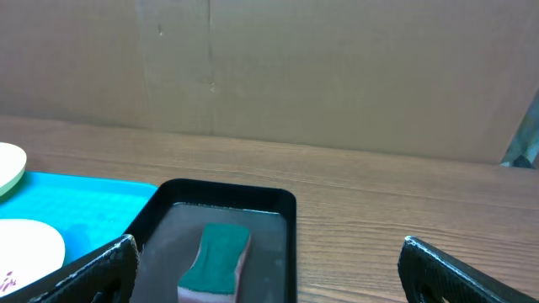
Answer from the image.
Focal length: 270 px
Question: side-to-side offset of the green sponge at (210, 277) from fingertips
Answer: 5.4 centimetres left

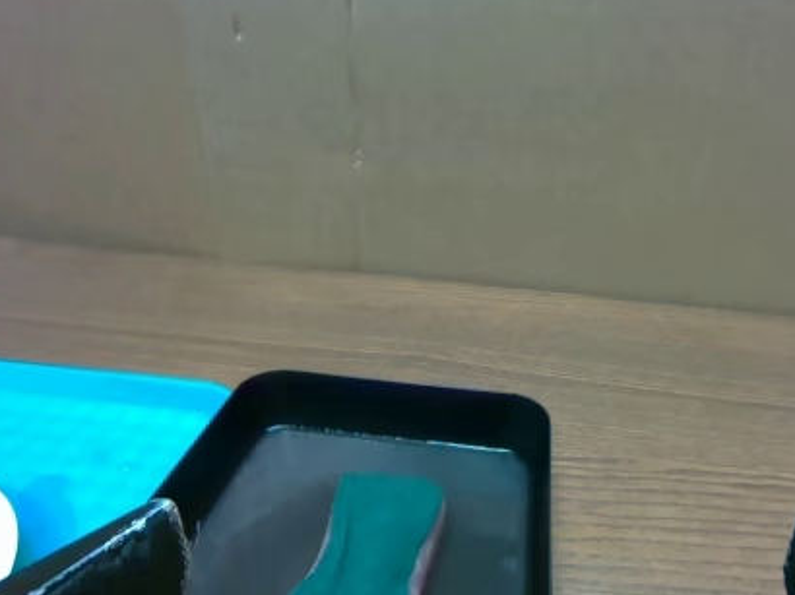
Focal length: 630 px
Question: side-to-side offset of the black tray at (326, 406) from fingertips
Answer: 9.9 centimetres left

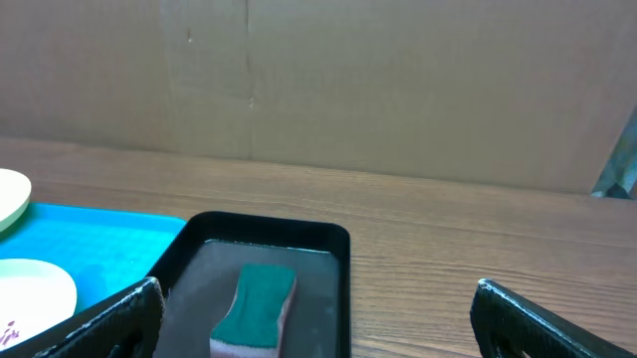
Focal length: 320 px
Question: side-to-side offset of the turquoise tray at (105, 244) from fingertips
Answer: 25.2 centimetres left

